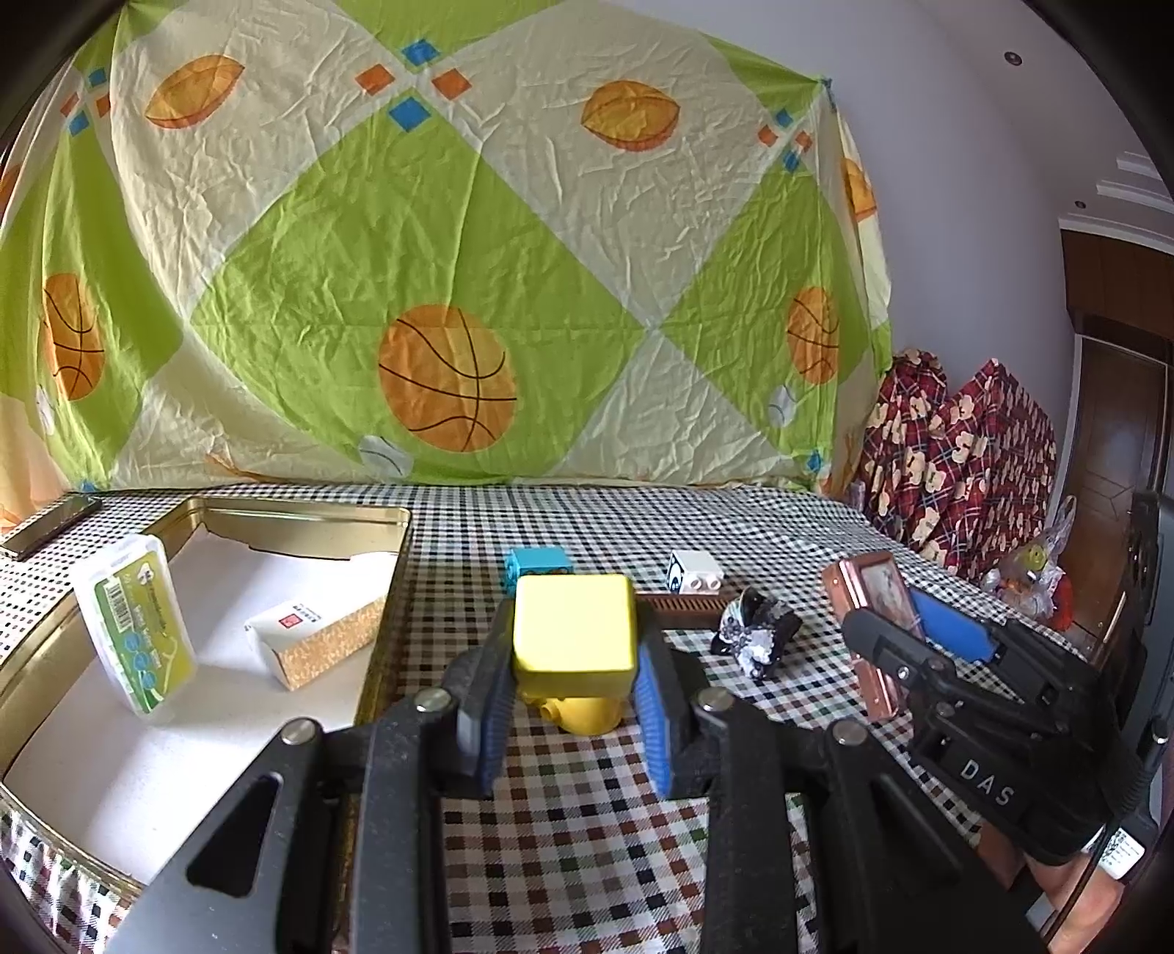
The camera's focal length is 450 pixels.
Since the yellow block at <572, 624> won't move, the phone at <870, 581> must go to the left in the image to meet it.
To reach the horizontal middle of the picture, the gold tray at <368, 528> must slide right.
In distance from the camera, the yellow block at <572, 624> compared with the gold tray at <368, 528> is closer.
toward the gold tray at <368, 528>, the camera-relative depth direction for the phone: farther
